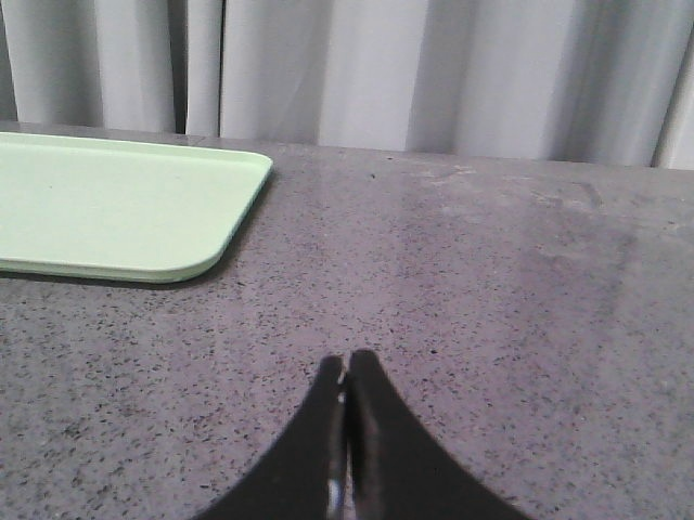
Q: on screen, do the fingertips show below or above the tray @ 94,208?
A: The fingertips appear below the tray @ 94,208 in the picture.
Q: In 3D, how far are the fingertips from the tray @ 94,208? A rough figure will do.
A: It measures 36 cm.
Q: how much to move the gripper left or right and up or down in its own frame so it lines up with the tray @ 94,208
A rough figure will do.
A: You'd move 20 cm left and 5 cm down.
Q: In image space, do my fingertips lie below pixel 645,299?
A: Yes.
